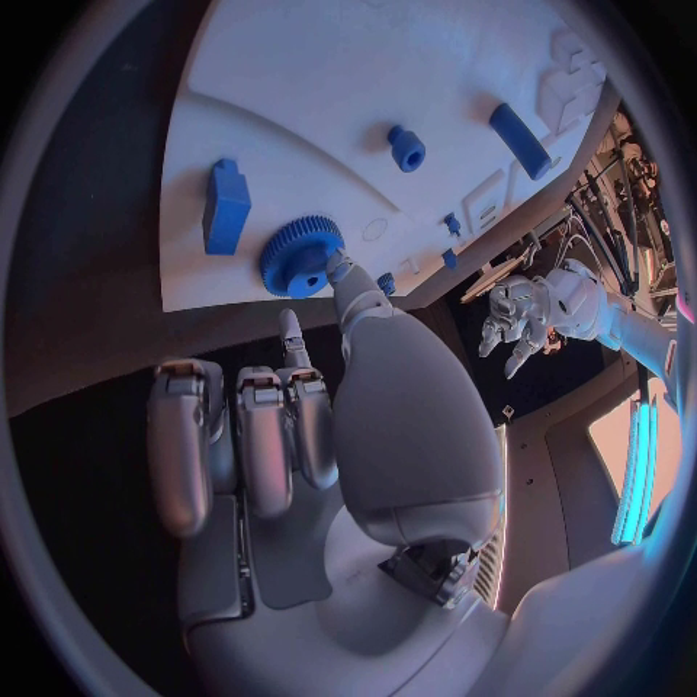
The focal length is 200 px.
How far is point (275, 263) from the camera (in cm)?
10.9
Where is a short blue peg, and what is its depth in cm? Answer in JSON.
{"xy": [405, 145], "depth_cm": 6.0}
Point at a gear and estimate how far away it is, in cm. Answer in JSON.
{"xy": [301, 254], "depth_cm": 11.2}
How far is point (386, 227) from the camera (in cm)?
15.2
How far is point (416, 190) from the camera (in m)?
0.106
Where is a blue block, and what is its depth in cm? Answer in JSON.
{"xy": [225, 204], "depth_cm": 5.0}
